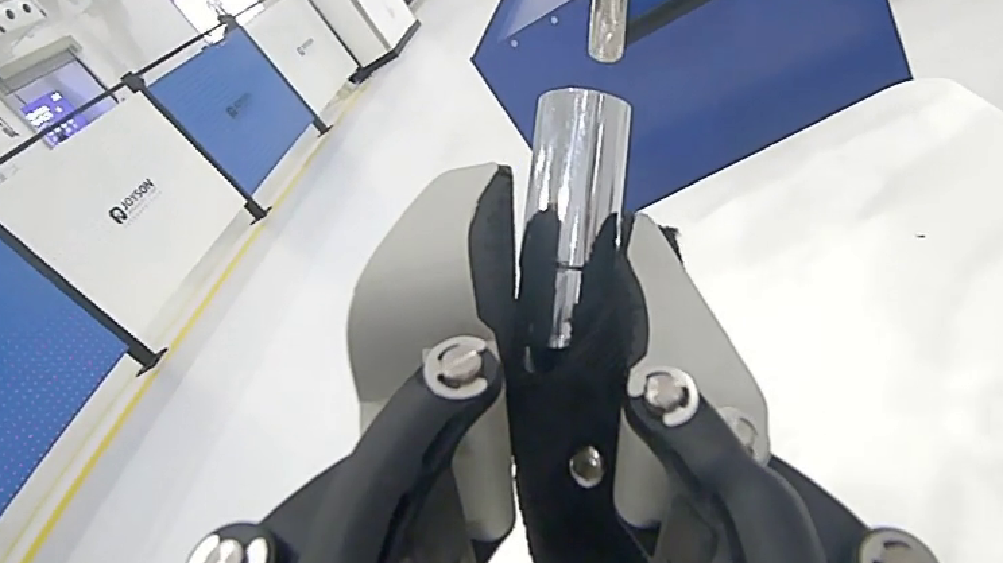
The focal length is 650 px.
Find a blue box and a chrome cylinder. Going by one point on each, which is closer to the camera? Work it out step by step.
Blue box: at (765, 49), depth ≈ 65.5 cm
Chrome cylinder: at (572, 170), depth ≈ 12.4 cm
Compare the depths: 12.4 < 65.5
Closer: chrome cylinder
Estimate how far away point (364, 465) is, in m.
0.077
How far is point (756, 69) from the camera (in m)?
0.665
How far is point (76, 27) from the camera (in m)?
5.399
